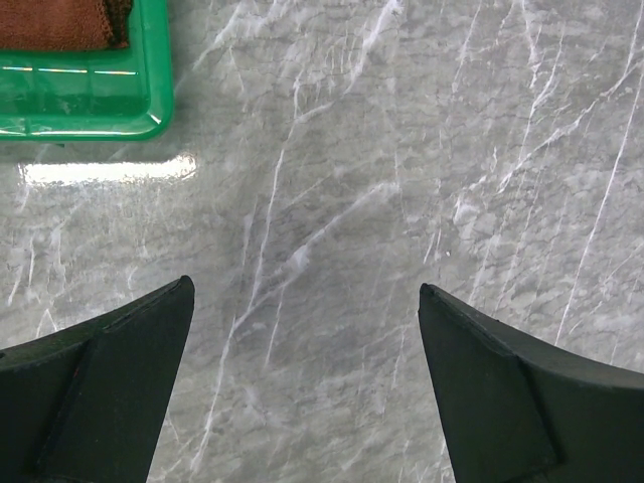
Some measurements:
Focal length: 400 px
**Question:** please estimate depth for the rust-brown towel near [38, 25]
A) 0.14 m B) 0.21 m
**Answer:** B) 0.21 m

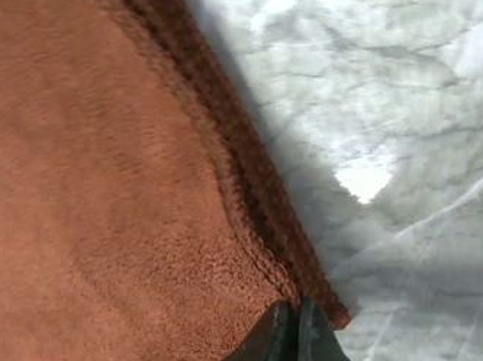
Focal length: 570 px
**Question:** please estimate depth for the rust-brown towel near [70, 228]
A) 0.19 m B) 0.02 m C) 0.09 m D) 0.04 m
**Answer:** A) 0.19 m

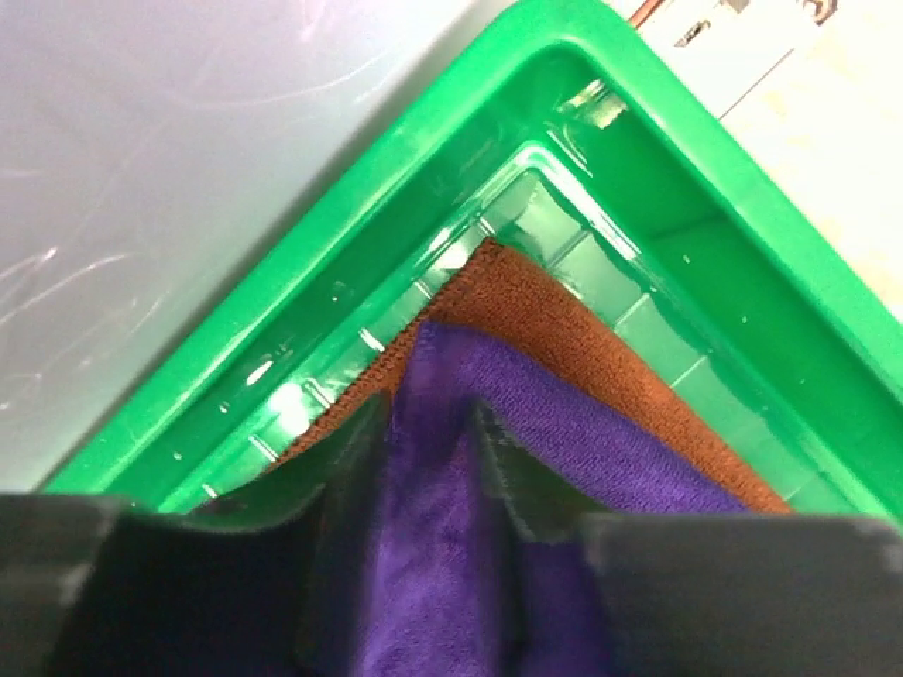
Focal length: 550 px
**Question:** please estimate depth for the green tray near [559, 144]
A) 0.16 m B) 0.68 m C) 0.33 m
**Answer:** A) 0.16 m

